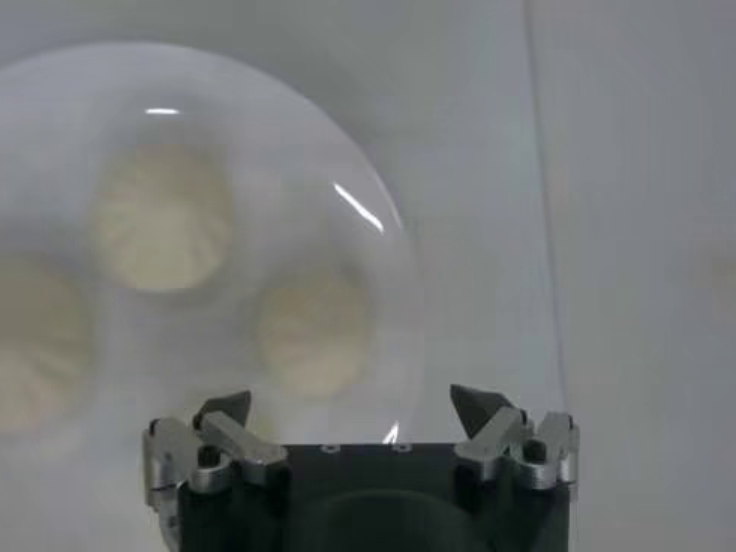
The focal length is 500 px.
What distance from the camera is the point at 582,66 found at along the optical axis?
0.49 meters

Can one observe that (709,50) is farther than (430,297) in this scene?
Yes

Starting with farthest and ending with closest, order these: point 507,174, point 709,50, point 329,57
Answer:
point 709,50, point 507,174, point 329,57

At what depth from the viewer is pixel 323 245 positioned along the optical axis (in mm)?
329

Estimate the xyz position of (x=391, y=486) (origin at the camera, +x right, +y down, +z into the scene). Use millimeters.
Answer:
(7, 63, 147)

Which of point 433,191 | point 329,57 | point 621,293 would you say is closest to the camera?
point 329,57

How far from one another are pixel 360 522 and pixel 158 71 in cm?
25.3

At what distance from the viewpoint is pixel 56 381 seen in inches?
8.72

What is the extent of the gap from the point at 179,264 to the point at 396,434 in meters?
0.19

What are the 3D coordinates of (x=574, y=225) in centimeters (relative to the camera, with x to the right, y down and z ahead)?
(18.7, -4.5, 46.3)

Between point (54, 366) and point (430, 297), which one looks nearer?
point (54, 366)

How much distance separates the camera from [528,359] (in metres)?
0.44

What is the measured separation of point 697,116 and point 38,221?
65.3cm

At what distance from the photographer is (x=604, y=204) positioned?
0.49 meters

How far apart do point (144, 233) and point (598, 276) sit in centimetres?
39.8

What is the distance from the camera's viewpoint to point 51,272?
0.25 meters

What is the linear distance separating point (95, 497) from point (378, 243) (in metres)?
0.23

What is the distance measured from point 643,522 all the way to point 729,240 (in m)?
0.34

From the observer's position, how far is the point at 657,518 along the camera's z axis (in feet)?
1.56

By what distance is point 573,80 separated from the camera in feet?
1.57

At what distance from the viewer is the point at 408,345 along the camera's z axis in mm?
358

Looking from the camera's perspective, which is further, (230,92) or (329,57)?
(329,57)

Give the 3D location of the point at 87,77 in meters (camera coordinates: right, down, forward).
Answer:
(-0.146, -0.104, 0.248)
